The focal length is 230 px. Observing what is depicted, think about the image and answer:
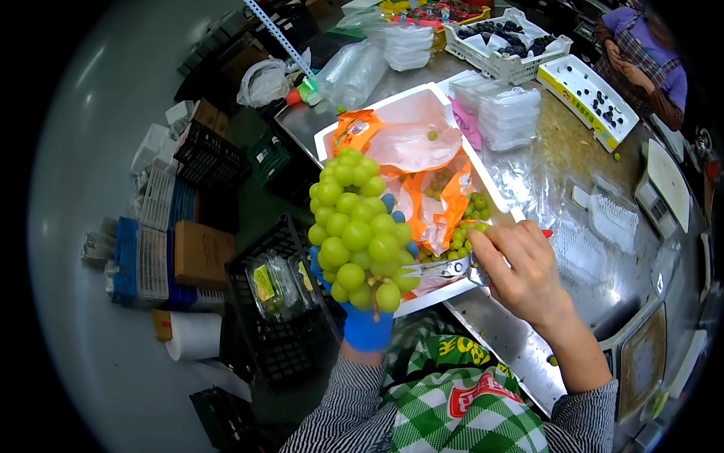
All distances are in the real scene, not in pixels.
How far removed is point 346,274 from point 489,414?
0.20 meters

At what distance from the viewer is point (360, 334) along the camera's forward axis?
0.28m

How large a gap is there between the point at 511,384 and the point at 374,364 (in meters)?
0.26

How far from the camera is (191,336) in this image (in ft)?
4.30

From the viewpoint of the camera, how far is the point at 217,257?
176.6cm

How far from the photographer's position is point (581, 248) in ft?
1.37

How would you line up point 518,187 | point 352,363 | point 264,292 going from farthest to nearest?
point 264,292 → point 518,187 → point 352,363

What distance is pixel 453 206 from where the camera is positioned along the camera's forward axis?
472 millimetres

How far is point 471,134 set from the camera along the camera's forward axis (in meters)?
0.60

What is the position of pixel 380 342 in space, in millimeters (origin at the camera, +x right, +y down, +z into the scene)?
(3, 155, 289)

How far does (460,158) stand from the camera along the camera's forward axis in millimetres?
537

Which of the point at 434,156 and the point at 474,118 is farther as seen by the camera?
the point at 474,118

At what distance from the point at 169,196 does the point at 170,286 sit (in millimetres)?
923

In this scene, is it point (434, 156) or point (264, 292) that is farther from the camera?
point (264, 292)

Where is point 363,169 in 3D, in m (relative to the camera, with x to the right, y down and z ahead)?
(-0.016, -0.065, 0.247)

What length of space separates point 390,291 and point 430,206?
1.325 feet

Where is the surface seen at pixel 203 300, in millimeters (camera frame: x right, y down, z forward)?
(-1659, 681, 1654)

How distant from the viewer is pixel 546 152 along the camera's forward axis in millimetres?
538

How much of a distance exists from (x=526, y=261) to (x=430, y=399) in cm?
19.3

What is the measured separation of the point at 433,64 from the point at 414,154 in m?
0.52

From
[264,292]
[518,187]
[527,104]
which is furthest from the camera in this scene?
[264,292]

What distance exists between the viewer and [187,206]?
6.164 ft
